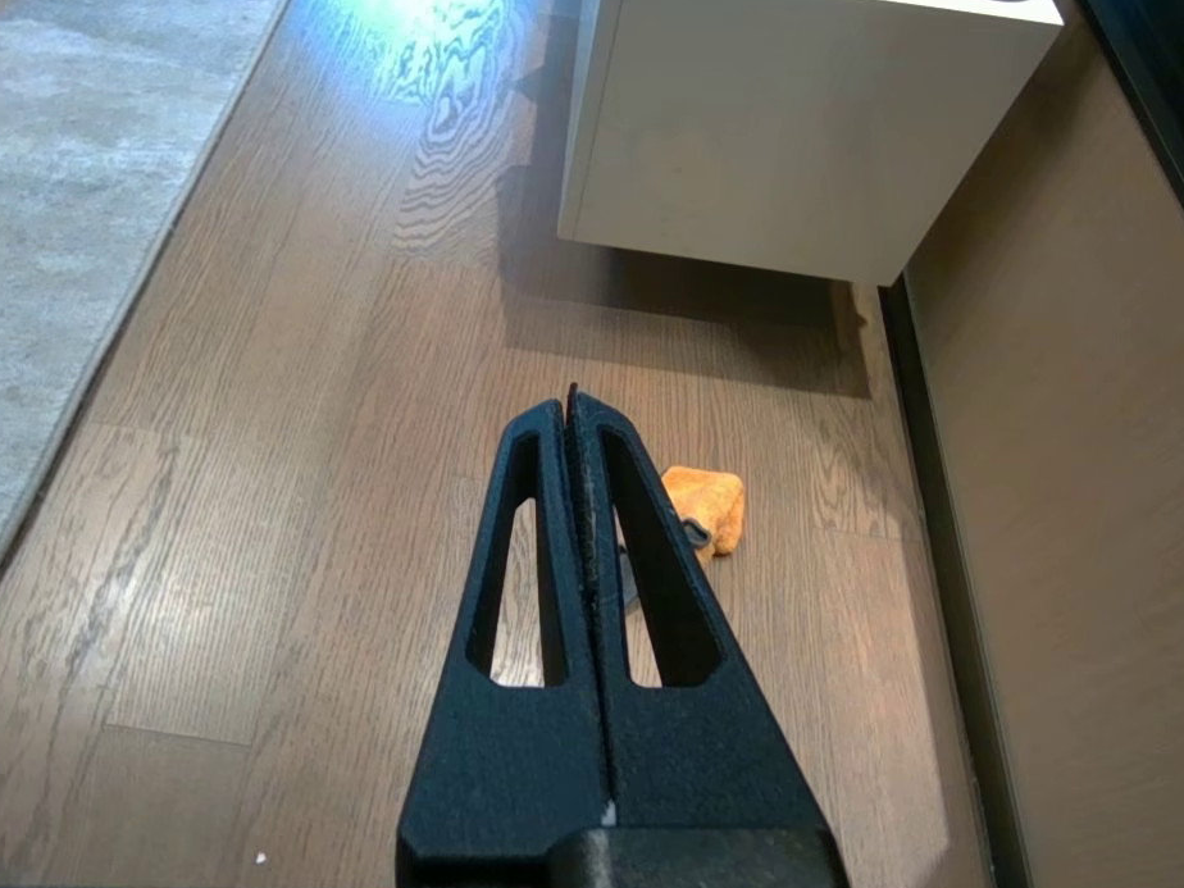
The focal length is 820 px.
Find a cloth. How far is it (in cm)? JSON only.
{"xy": [709, 502], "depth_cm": 83.1}
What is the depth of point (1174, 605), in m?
0.549
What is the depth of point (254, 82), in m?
1.195
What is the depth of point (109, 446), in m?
0.840
